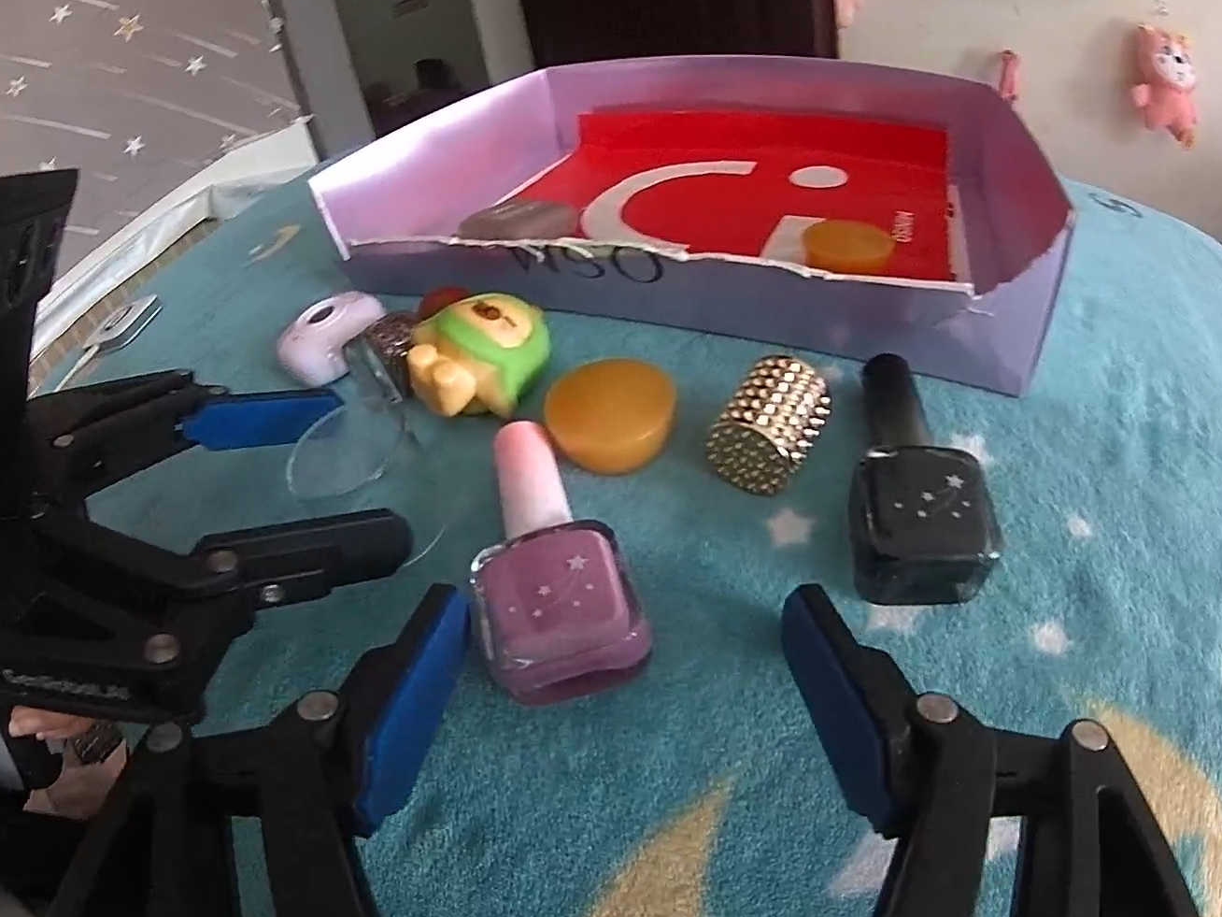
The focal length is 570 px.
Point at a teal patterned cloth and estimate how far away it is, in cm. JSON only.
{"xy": [659, 841], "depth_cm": 9.1}
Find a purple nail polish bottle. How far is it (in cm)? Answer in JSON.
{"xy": [565, 630], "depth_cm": 10.6}
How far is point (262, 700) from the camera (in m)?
0.120
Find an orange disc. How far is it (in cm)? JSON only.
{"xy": [841, 246], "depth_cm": 19.4}
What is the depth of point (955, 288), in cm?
13.2
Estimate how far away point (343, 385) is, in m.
0.212
